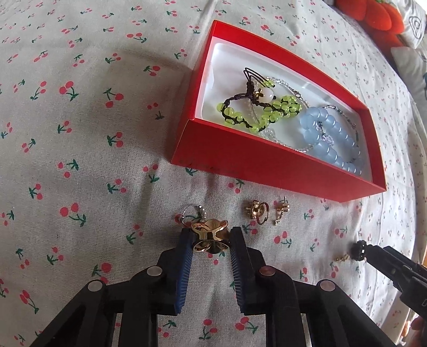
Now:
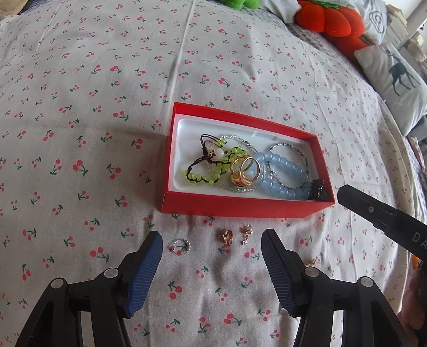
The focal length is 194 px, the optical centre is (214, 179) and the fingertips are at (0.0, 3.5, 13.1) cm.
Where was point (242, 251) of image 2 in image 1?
[272, 233]
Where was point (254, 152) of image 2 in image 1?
[304, 106]
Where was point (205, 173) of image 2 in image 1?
[246, 116]
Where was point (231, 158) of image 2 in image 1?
[284, 106]
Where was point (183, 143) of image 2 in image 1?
[219, 73]
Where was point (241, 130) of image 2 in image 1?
[291, 77]
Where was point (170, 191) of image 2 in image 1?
[198, 119]
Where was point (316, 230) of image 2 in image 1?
[352, 220]
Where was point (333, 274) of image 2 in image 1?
[360, 276]
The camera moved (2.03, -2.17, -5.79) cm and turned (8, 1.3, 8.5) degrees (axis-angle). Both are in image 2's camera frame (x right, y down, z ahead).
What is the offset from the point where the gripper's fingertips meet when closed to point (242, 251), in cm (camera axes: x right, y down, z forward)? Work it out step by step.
Same point in image 1: (272, 233)
Lens distortion: small
Corrected for the turn = (272, 233) rotated by (-8, -1.3, -8.5) degrees = (280, 254)
Disparity in x = 280 - 242 = 38 px
Pixels from centre = 280 - 214 = 66 px
Depth = (focal length * move right - pixels from centre * move ahead) / disparity = (194 * 2.03 - 66 * (-5.79)) / 38 = (393.82 - (-382.14)) / 38 = 775.96 / 38 = 20.4 cm
Right of the camera ~ 3.1 cm
Down from the camera ~ 8.0 cm
Offset = (right, down, depth) - fingertips = (3.1, 8.0, 20.4) - (0.0, 3.5, 13.1) = (3.1, 4.5, 7.3) cm
Between the fingers? no
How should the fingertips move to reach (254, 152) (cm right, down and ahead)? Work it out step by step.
Same point in image 1: (304, 106)
Lens distortion: too large to triangulate
Depth ~ 20.7 cm
Right of the camera = (x - centre x) * depth / focal length = (254 - 214) * 20.7 / 194 = 4.3 cm
Down from the camera = (y - centre y) * depth / focal length = (152 - 179) * 20.7 / 194 = -2.9 cm
Offset = (right, down, depth) - fingertips = (4.3, -2.9, 20.7) - (0.0, 3.5, 13.1) = (4.3, -6.4, 7.6) cm
Between the fingers? no
